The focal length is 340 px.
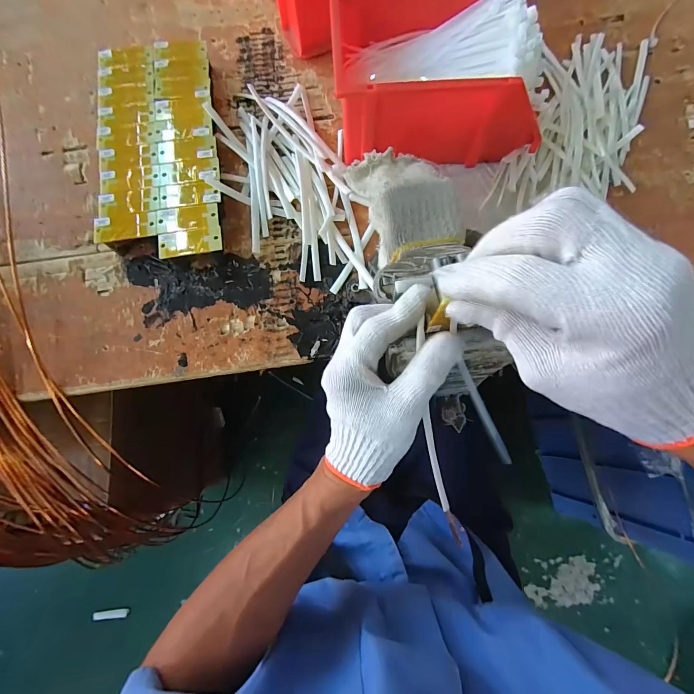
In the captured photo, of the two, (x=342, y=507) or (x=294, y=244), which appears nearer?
(x=342, y=507)

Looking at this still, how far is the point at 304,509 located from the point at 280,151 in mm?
443

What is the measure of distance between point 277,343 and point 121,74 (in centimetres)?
42.2

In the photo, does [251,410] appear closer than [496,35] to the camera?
No

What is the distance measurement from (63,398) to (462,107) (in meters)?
0.558

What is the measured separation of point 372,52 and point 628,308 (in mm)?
458

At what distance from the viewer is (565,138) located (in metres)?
0.444

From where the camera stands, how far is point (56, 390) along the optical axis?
0.384 meters

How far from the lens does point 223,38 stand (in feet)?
1.693

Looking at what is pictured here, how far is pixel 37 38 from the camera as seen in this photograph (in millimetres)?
521

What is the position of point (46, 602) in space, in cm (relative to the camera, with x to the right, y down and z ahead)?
(-99.7, 84.7, 112.6)

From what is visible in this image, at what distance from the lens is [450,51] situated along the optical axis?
1.297 feet

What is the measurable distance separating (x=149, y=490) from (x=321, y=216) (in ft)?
2.337

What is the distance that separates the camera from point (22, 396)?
1.269ft

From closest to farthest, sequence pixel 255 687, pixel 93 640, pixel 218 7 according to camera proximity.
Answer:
pixel 255 687
pixel 218 7
pixel 93 640

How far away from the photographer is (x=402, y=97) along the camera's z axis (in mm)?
359

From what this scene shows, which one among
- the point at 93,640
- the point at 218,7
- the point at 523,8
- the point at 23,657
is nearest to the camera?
the point at 523,8

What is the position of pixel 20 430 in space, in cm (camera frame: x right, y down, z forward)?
(-38.0, 9.7, 39.5)

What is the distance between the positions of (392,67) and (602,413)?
0.448 m

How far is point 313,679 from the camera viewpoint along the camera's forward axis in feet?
0.877

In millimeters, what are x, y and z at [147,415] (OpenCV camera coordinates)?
(-437, 149, 743)

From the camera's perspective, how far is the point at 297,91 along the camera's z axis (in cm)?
46.8

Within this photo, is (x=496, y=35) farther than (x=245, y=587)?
Yes
